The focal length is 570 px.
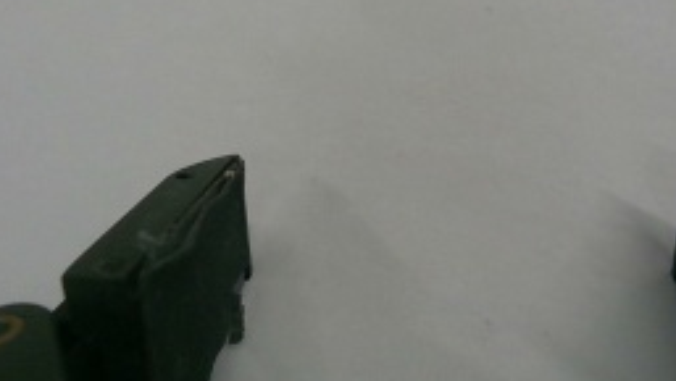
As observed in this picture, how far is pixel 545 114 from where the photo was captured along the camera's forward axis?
0.391ft

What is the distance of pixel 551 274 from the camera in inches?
4.14

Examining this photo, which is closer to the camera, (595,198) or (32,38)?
(595,198)

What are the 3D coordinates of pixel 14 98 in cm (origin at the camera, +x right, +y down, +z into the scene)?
(-7.1, -2.1, 13.5)

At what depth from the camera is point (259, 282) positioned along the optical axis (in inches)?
4.37

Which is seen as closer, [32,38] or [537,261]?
[537,261]

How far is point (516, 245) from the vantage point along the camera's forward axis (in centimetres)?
10.8

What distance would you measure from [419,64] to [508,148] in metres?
0.029

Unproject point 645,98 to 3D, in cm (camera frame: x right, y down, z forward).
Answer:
(6.9, -2.1, 11.9)

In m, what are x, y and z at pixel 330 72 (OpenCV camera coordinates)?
(-0.001, -0.027, 0.130)

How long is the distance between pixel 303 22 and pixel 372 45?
1.8 centimetres

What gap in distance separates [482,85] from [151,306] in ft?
0.283

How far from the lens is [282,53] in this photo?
133 millimetres

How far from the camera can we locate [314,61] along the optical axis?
0.430ft

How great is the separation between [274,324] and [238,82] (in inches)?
2.16

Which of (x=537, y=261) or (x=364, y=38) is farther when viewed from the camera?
(x=364, y=38)

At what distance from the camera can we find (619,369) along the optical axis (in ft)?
0.322

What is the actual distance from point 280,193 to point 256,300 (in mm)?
22

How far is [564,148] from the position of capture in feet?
0.379

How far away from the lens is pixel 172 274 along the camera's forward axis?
6.8cm

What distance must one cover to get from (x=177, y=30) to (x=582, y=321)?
110 millimetres
